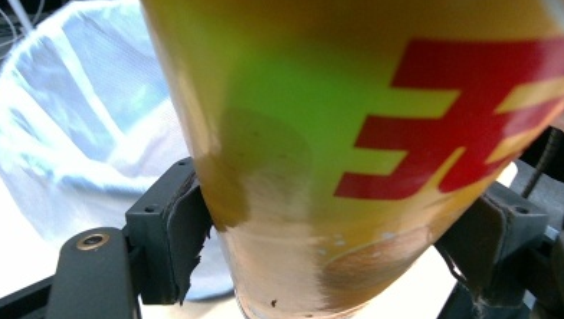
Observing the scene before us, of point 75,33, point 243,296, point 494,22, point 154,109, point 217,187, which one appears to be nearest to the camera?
point 494,22

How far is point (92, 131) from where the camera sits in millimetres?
292

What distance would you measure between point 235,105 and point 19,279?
484 mm

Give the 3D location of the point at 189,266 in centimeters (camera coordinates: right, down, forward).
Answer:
(-2.4, 2.7, 8.0)

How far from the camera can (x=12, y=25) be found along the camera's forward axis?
1.712m

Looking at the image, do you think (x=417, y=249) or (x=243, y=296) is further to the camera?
(x=243, y=296)

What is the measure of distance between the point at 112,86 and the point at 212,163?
0.995ft

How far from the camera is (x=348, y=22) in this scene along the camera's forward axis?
0.030m

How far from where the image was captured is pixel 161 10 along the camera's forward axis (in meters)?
0.037

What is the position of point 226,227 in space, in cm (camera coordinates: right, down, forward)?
(-1.3, 1.6, 7.2)

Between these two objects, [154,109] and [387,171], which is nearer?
[387,171]

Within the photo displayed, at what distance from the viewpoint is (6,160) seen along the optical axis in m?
0.178

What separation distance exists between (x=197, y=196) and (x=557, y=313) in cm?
8.4

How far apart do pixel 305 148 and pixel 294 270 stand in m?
0.039

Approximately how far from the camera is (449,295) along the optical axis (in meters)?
0.397

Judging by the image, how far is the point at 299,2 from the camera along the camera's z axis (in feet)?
0.099

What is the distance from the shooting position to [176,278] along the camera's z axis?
0.241 feet

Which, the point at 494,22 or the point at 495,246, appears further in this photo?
the point at 495,246

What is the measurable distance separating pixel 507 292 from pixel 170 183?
0.286 ft

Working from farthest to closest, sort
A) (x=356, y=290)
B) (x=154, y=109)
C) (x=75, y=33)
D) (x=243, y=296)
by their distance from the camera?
(x=154, y=109) > (x=75, y=33) > (x=243, y=296) > (x=356, y=290)

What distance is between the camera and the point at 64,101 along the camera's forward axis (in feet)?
0.833

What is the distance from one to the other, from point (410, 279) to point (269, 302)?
390 mm

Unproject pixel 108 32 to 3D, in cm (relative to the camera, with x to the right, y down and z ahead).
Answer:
(-15.4, -11.3, 28.1)
